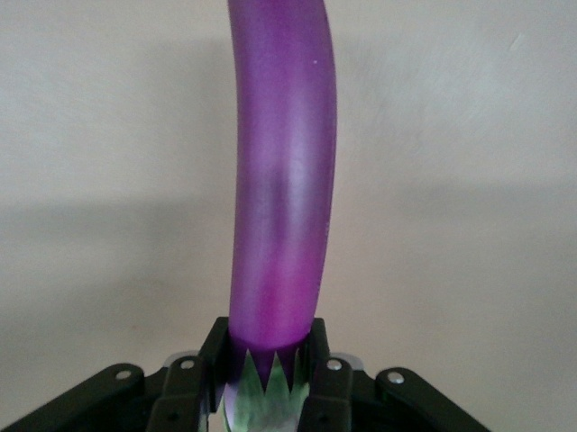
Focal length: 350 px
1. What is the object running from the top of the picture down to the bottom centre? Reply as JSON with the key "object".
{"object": "eggplant"}
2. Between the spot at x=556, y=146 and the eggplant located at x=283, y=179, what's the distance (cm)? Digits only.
28.4
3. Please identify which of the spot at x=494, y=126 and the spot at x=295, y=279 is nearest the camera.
spot at x=295, y=279
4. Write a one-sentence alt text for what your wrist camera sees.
A long, glossy purple vegetable with a green cap is held between two black gripper fingers against a plain pale background.
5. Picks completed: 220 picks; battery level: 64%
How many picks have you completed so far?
I have completed 220 picks so far.
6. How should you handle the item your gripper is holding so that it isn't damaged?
Keep a gentle but steady grip near the stem end and avoid squeezing hard, so the smooth skin isn't bruised or dented.
